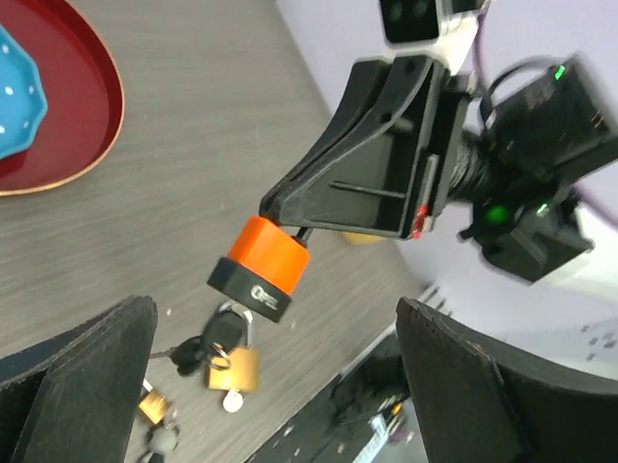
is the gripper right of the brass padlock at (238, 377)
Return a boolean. True
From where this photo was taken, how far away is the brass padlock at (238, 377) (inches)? In this image, the depth of the brass padlock at (238, 377) is roughly 18.8 in.
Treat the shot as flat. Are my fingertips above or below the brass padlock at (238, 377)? The fingertips appear above the brass padlock at (238, 377) in the shot.
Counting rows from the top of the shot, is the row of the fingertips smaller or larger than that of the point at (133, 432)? The row number is smaller for the fingertips.
